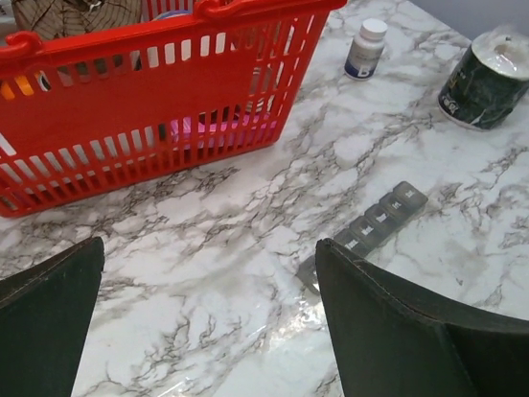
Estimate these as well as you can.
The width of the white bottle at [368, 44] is 0.05 m.
